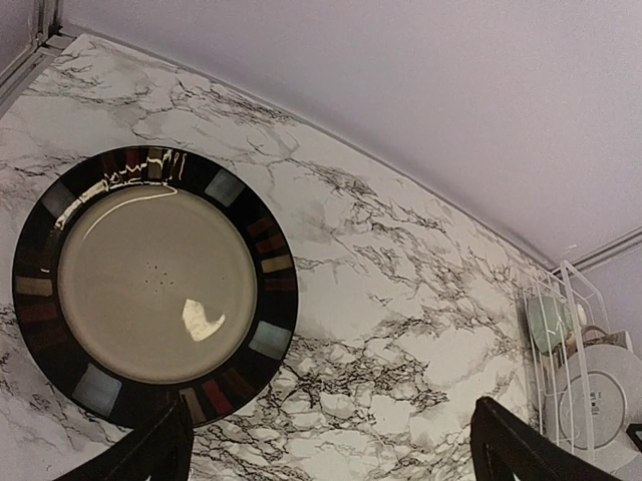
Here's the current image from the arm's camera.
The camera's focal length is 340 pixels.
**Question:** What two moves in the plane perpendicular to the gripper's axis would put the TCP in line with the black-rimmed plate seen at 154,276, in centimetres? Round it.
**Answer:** 13 centimetres left, then 3 centimetres down

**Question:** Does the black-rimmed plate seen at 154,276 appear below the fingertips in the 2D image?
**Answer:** no

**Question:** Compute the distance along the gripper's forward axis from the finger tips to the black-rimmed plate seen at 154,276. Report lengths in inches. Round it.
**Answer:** 6 inches

